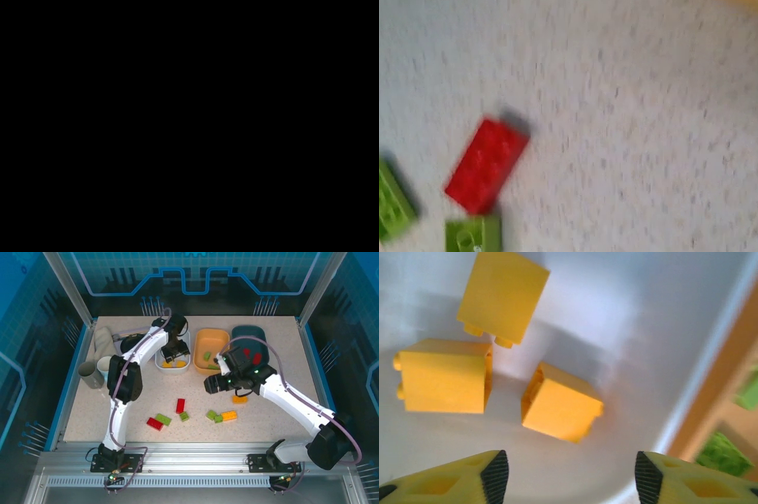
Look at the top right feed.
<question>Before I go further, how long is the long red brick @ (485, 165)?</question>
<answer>about 65 mm</answer>
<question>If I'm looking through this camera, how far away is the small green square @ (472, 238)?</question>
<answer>about 271 mm</answer>
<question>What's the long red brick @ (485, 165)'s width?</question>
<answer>about 33 mm</answer>
